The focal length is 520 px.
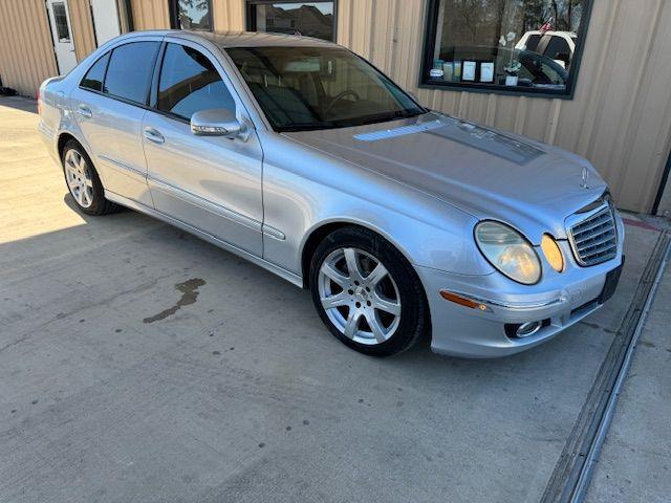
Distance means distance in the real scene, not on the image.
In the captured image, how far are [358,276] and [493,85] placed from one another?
13.1 ft

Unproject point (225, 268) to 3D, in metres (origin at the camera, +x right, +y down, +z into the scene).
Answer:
(-0.82, 0.13, 3.90)

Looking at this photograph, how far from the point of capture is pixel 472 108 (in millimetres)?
5875

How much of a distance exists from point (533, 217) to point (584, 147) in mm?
3301

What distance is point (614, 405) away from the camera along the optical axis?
2576mm

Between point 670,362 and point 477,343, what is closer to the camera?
point 477,343

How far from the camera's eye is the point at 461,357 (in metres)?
2.65

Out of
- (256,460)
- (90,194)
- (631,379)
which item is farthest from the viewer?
(90,194)

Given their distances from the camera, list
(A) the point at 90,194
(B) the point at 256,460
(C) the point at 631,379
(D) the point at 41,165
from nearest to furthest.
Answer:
(B) the point at 256,460, (C) the point at 631,379, (A) the point at 90,194, (D) the point at 41,165

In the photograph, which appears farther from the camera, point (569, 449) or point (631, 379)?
point (631, 379)

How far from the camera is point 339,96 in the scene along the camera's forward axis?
11.7ft

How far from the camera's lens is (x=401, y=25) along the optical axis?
6.15m

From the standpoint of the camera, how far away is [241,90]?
313 cm

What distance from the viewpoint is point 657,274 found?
3.94 metres

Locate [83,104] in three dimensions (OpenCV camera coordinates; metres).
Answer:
(-2.08, -1.22, 4.31)

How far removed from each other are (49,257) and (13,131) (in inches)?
227

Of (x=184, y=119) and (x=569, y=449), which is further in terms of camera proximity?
(x=184, y=119)

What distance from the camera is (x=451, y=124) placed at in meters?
3.66

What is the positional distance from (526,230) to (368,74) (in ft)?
7.09

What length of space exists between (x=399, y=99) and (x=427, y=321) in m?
2.06

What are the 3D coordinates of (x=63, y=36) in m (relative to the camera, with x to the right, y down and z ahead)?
(-5.69, -4.50, 10.91)

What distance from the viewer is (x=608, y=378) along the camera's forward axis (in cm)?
279

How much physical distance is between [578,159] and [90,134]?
3719 millimetres
